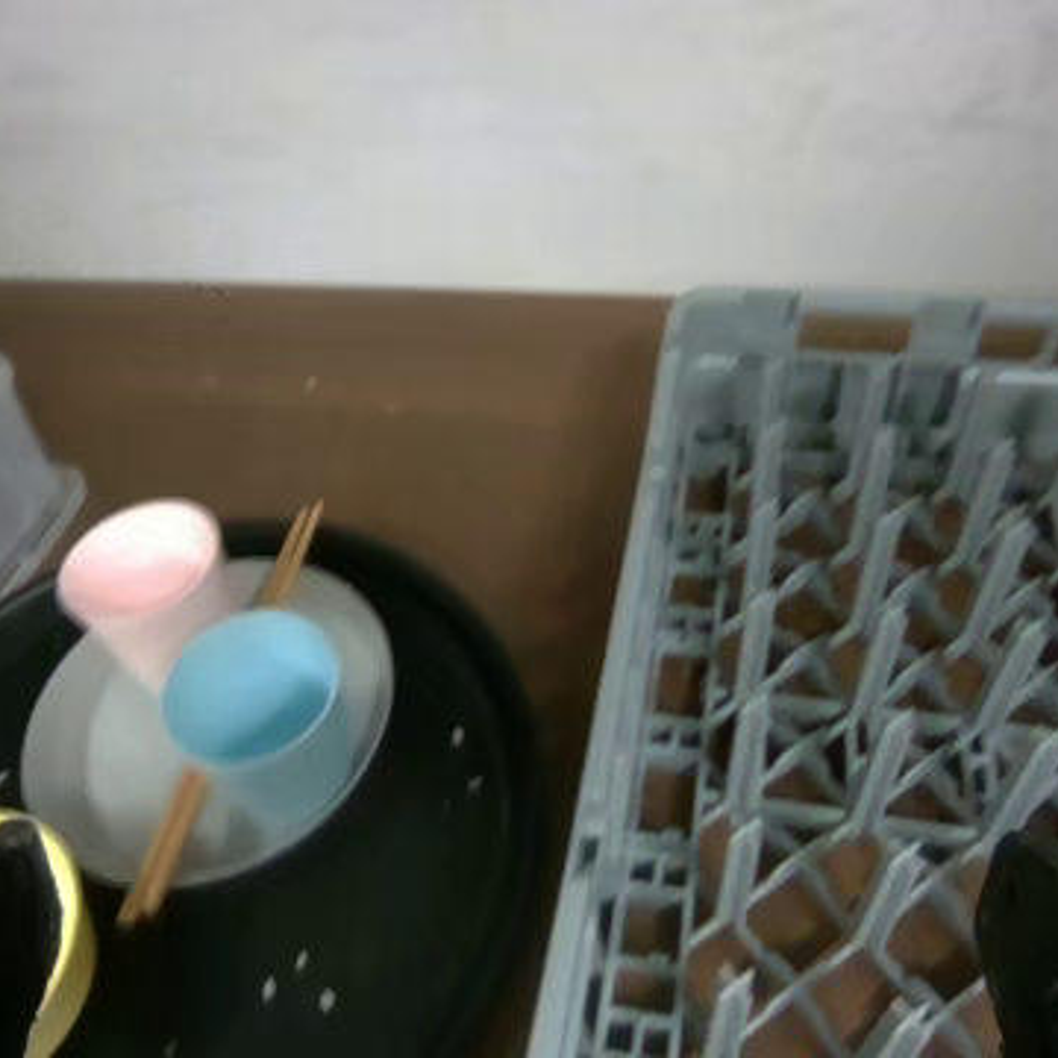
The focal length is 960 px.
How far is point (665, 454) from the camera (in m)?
0.464
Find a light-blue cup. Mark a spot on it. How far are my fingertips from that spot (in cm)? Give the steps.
Where the fingertips would meet: pixel (501, 877), depth ≈ 9.5 cm
Light-blue cup: pixel (254, 706), depth ≈ 44.0 cm
Ahead = object depth - fingertip depth = 44.0 - 9.5 = 34.5 cm
Right of the fingertips ≈ -11.5 cm
Down from the fingertips ≈ 4.8 cm
Total distance = √(ahead² + right² + down²) = √(34.5² + (-11.5)² + 4.8²) = 36.7 cm
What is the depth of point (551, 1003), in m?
0.294
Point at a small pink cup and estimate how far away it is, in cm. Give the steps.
Location: (142, 589)
Edge pixels: (99, 637), (213, 519)
Span in the image = √((213 - 99)² + (637 - 519)²) = 164 px
Real span ≈ 7.8 cm
Distance = focal length · real span / span in the image = 960 · 7.8 / 164 = 45.7 cm
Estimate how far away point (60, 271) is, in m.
0.835
